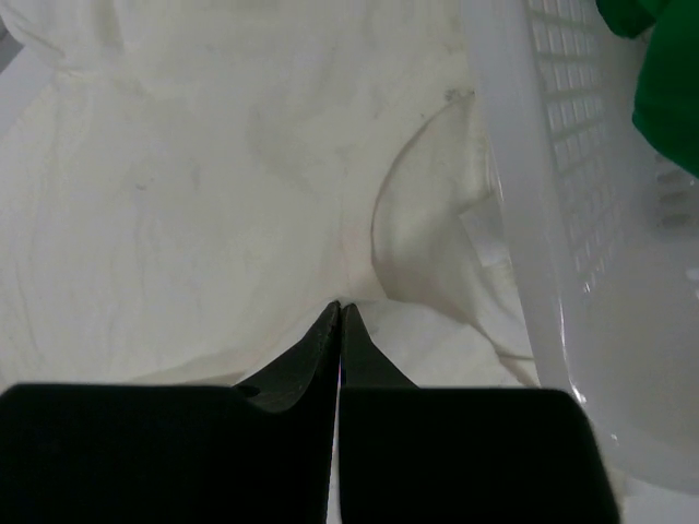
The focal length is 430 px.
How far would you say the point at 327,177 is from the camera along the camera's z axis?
0.25m

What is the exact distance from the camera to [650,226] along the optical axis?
0.19m

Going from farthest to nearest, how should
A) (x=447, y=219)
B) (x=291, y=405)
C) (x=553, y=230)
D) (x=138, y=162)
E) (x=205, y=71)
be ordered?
(x=138, y=162) → (x=205, y=71) → (x=447, y=219) → (x=553, y=230) → (x=291, y=405)

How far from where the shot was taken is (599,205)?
0.15 metres

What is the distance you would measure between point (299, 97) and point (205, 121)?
2.77 inches

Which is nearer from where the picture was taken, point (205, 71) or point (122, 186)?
point (205, 71)

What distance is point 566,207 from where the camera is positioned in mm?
126

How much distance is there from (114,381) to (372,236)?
1.028 feet

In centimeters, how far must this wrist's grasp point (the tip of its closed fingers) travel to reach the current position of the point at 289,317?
14.8

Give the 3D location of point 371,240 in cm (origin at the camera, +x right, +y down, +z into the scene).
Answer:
(0.7, -1.0, 24.8)

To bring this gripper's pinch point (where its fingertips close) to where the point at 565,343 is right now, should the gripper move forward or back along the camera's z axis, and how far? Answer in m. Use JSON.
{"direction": "back", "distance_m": 0.025}

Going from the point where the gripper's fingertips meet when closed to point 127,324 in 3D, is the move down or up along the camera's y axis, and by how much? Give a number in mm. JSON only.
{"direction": "down", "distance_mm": 38}

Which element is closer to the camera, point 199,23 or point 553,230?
point 553,230

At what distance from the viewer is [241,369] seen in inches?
12.77

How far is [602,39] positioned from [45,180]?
0.40m

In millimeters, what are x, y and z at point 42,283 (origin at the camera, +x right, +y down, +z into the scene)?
(-300, 23, 401)

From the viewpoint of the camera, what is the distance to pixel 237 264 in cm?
29.4

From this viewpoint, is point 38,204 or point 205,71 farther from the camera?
point 38,204

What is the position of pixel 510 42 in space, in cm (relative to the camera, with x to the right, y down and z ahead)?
(3.8, -5.4, 10.6)

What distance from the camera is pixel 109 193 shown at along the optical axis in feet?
1.07

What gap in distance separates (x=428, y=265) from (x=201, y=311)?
183mm

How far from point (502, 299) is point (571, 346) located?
102 millimetres

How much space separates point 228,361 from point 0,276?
286mm

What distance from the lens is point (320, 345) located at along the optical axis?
10.6cm

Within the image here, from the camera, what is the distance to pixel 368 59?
8.54 inches

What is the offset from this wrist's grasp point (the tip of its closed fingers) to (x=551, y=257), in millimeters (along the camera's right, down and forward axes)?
(58, -20, -32)

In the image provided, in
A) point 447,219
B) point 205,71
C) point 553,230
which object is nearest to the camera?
point 553,230
